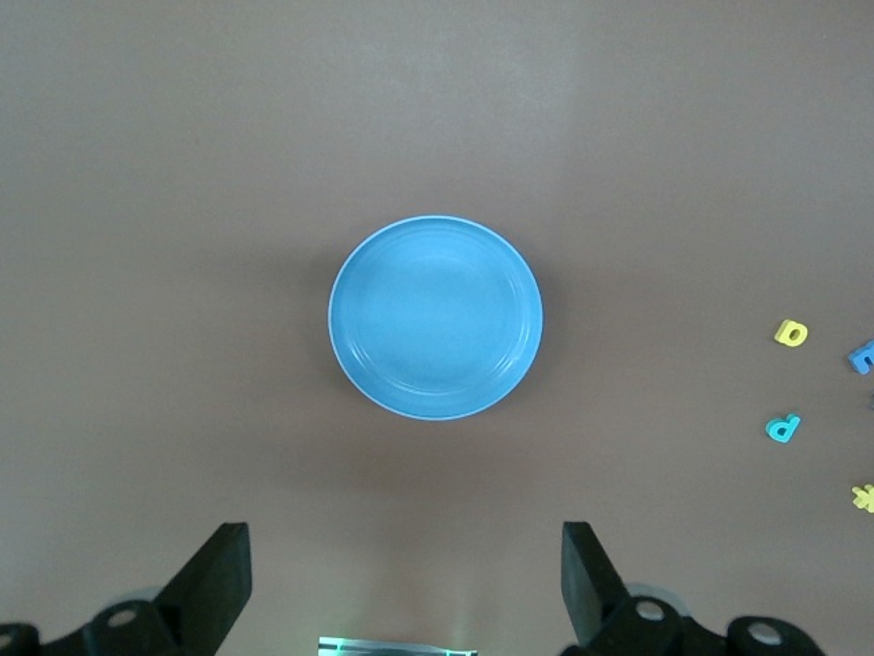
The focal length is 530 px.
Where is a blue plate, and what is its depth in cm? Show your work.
Pixel: (434, 310)
Endpoints: (329, 317), (541, 317)
Span in pixels = 541 - 329 = 212 px
True span ≈ 19.6 cm
Depth = focal length × true span / span in pixels = 530 × 19.6 / 212 = 49.0 cm
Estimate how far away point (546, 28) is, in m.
0.44
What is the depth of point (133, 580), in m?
0.61
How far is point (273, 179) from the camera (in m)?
0.47
